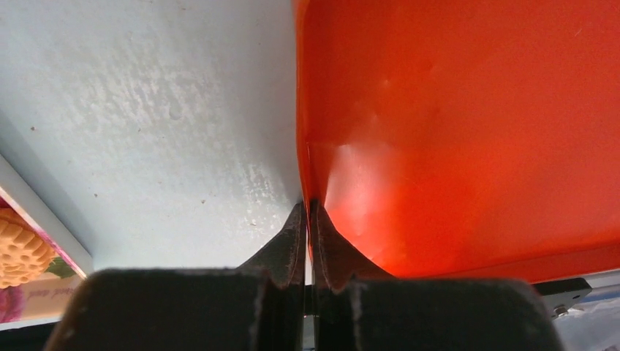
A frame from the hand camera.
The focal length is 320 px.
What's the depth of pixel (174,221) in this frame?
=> 14.4 centimetres or so.
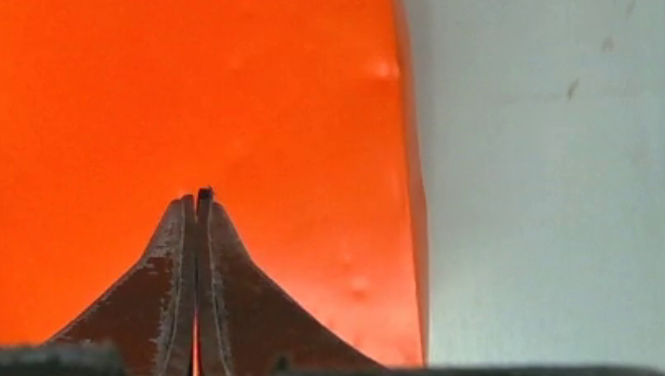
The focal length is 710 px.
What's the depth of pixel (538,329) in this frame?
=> 32.8 centimetres or so.
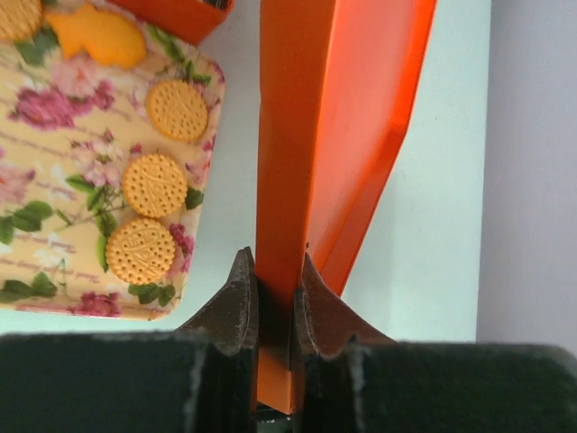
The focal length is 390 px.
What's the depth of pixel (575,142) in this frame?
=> 58.3 centimetres or so.
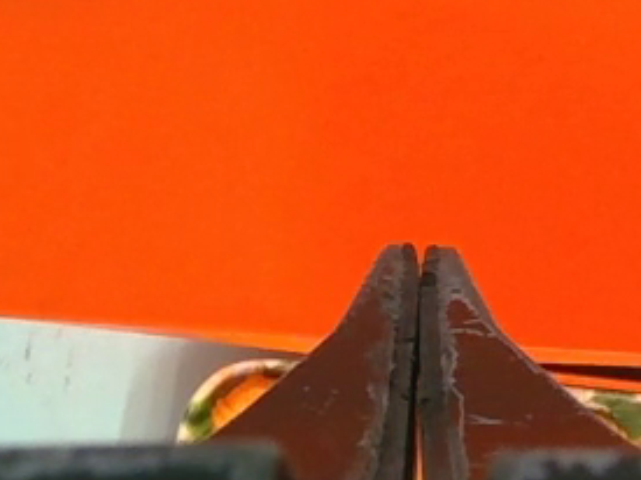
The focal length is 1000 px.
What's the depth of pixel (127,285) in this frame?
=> 23.7 centimetres or so.
